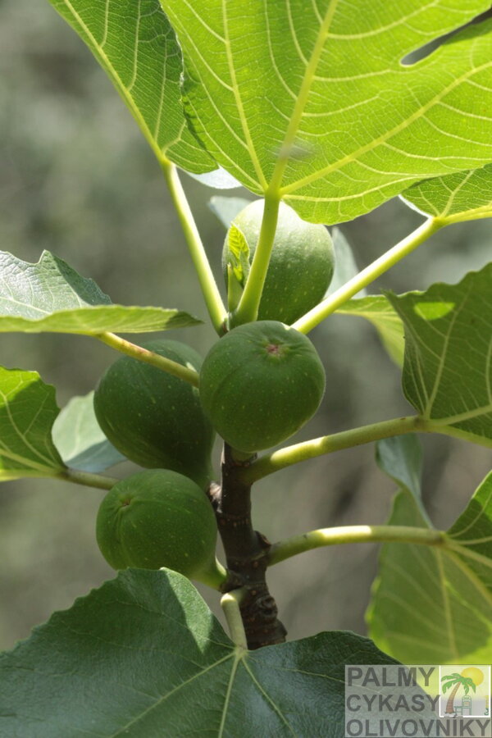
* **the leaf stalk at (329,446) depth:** 40.6 cm.
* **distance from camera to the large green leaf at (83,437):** 57.4 cm.
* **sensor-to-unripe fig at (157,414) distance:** 42.8 cm.
